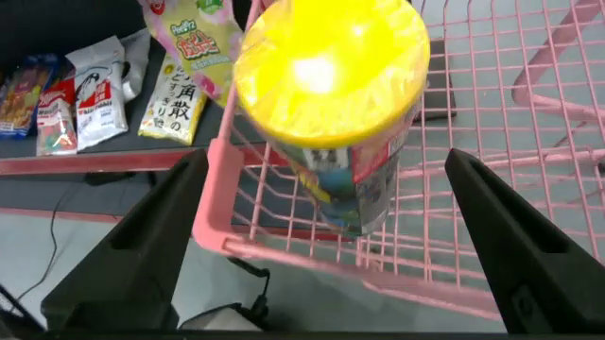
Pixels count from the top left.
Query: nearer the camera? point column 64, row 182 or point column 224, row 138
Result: Looks like point column 224, row 138.
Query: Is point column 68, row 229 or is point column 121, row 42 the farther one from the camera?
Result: That would be point column 68, row 229.
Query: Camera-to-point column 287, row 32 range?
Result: About 4 inches.
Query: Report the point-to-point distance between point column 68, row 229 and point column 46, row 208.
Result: Roughly 5 inches.
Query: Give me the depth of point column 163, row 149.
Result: 22 inches.
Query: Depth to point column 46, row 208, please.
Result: Roughly 49 inches from the viewpoint.
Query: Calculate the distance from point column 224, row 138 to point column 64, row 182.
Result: About 53 inches apart.
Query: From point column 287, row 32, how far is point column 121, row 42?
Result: Roughly 28 inches.
